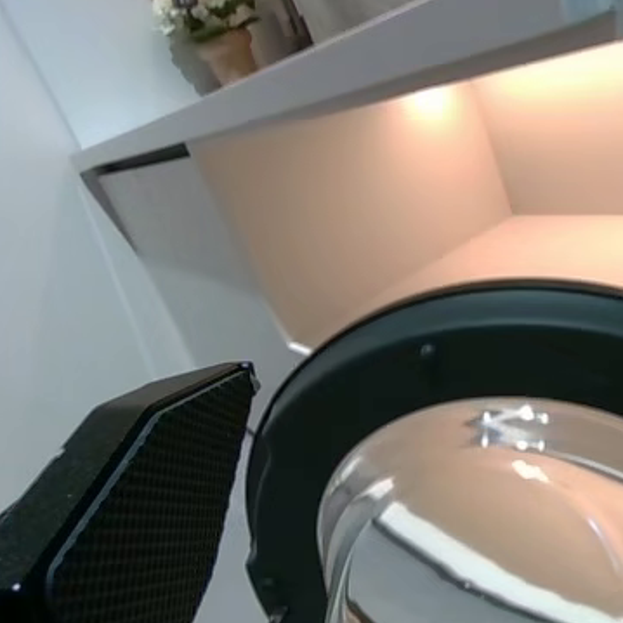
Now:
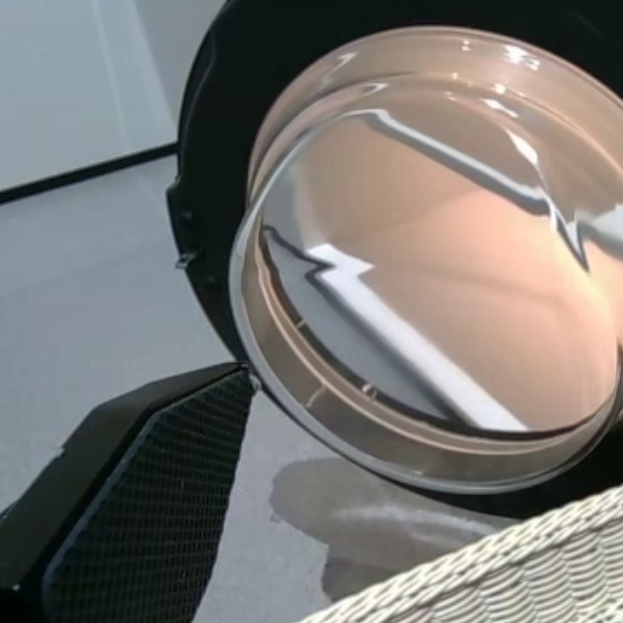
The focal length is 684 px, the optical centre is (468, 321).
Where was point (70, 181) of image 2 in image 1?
hidden
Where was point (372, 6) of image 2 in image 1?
[400, 396]
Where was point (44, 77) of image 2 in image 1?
[92, 391]
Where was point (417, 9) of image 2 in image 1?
[440, 392]
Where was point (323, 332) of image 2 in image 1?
out of view
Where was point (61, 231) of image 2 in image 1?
hidden
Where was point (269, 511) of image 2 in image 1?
out of view
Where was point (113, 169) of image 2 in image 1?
hidden
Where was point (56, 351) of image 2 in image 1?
out of view
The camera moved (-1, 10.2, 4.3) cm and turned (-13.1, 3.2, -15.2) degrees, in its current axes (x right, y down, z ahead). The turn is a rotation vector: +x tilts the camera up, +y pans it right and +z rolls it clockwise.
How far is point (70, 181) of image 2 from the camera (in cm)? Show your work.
Same point in image 1: hidden, so can't triangulate
Depth ≈ 166.0 cm
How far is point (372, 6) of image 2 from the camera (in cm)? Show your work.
Same point in image 1: (400, 396)
Lens distortion: small
Without the rotation = (400, 396) rotated by (13.1, -3.2, 15.2) degrees = (364, 215)
Parallax in y = 215 - 6 = 209 px
Pixels from centre = 215 - 321 = -106 px
Depth = (focal length × move down - pixels from centre × move ahead) / parallax = (684 × 10.2 - (-106) × 4.3) / 209 = (6976.8 - (-455.8)) / 209 = 7432.6 / 209 = 35.6 cm
